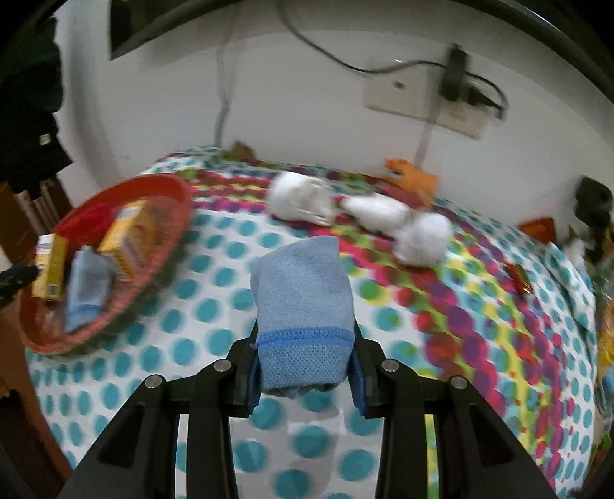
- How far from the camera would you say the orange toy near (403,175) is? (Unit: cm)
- The depth is 30 centimeters.
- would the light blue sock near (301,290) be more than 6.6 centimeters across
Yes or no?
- No.
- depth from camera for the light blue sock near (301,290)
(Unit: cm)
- Somewhere near 10 centimeters.
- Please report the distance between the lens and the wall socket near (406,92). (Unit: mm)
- Its depth is about 230 millimeters.
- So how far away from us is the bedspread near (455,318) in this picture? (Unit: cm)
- It's about 19 centimeters away.
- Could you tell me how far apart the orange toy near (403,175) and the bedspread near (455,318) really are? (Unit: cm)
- About 20 centimeters, straight-line.
